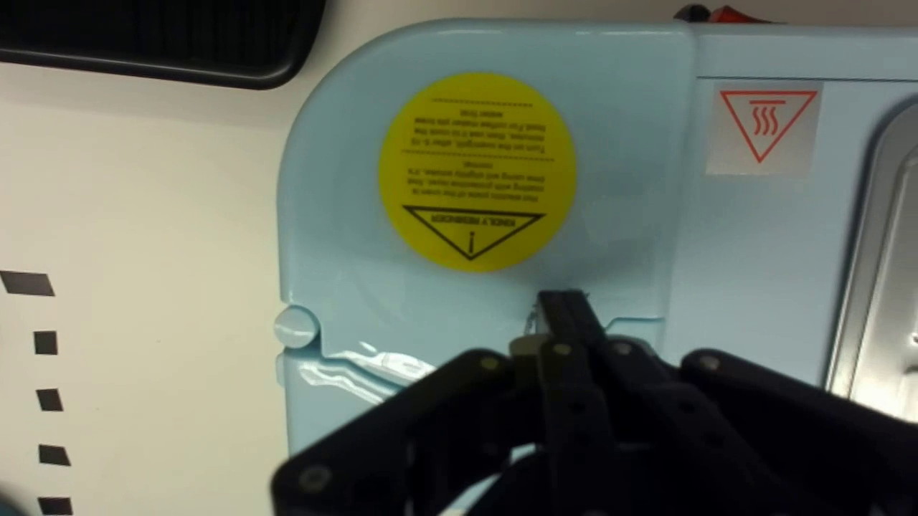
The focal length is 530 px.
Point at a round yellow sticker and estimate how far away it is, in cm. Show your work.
Position in the image: (476, 160)
Edge pixels: (477, 73), (477, 271)
Span in the image = 271 - 73 = 198 px
True span ≈ 6.4 cm
Distance from the camera = focal length · true span / span in the image = 530 · 6.4 / 198 = 17.1 cm
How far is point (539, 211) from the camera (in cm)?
17.4
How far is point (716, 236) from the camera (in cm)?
18.1
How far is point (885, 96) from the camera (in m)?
0.171
